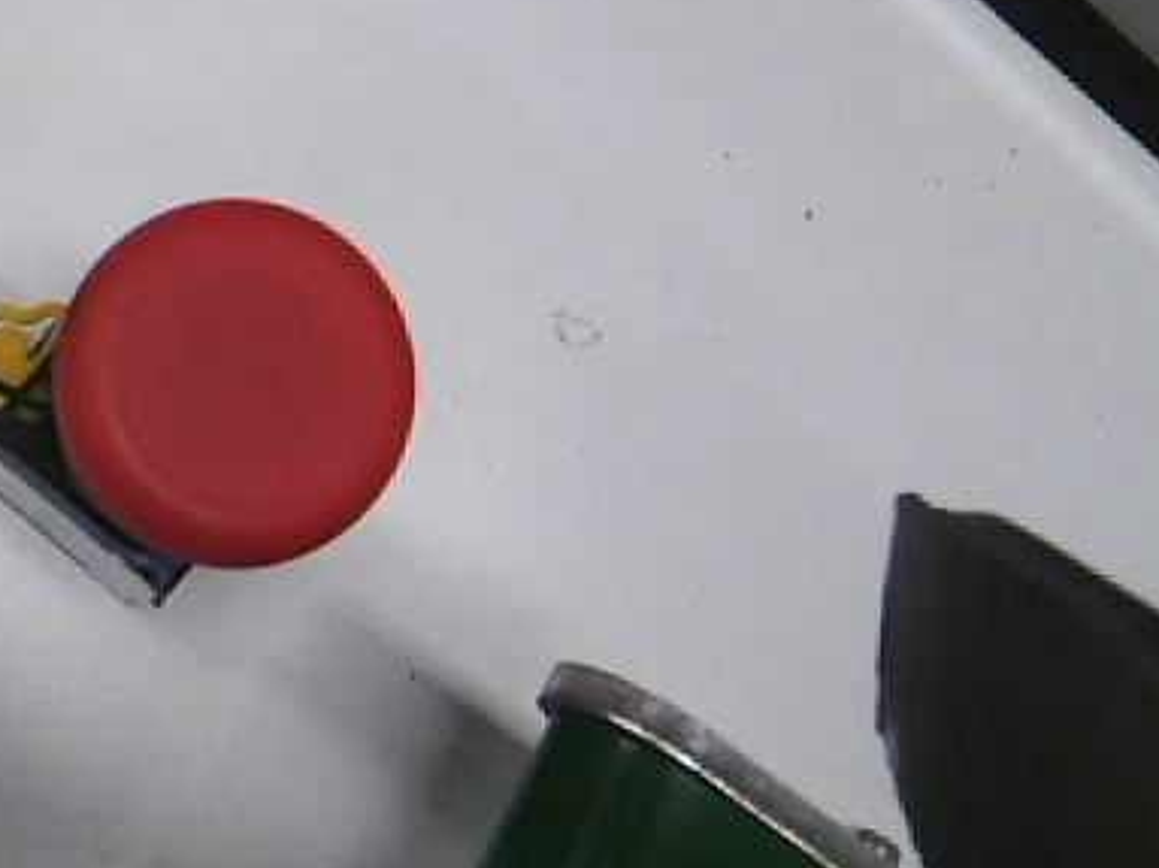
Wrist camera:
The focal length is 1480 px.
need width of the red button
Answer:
About 3.8 cm
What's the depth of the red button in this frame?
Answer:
About 15.3 cm
